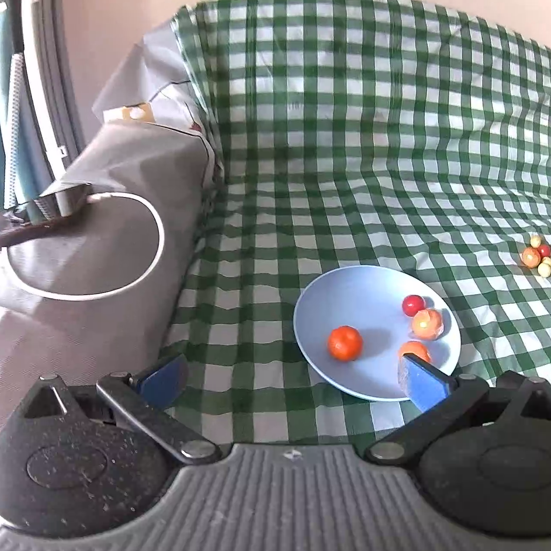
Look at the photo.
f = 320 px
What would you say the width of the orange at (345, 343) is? 3.6 cm.
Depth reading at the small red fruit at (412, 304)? 36.0 cm.
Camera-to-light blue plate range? 39.4 cm.
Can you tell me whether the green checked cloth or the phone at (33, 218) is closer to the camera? The phone.
